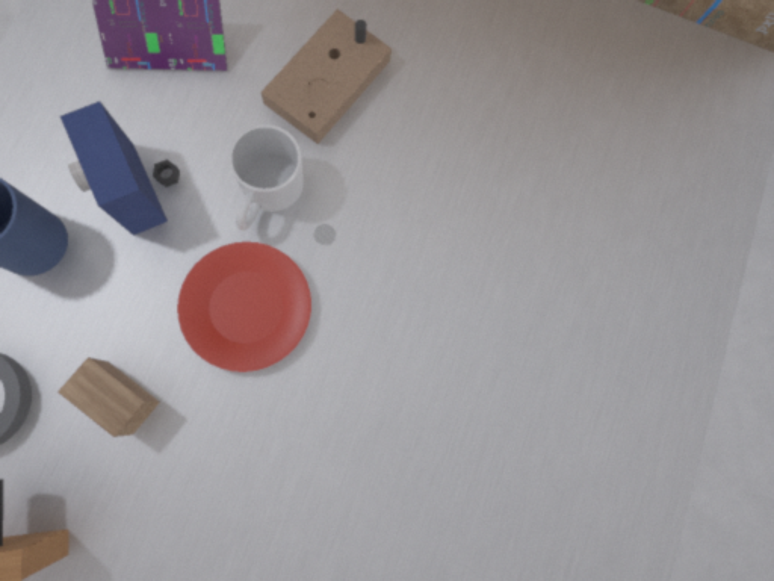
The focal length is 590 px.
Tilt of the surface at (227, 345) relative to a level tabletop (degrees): 23°
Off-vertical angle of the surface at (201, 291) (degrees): 68°
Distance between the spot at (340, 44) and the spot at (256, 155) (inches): 7 in
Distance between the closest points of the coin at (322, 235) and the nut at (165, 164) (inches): 7 in
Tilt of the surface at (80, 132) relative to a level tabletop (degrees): 0°
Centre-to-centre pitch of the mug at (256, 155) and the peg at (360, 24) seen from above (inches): 8 in
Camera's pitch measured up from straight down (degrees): 12°
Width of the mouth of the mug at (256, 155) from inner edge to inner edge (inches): 3 in
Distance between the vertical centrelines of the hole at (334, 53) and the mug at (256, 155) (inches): 7 in
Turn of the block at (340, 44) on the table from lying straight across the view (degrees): 53°
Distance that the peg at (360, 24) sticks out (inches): 1 in
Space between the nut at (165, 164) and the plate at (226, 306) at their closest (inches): 4 in
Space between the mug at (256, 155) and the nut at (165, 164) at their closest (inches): 3 in
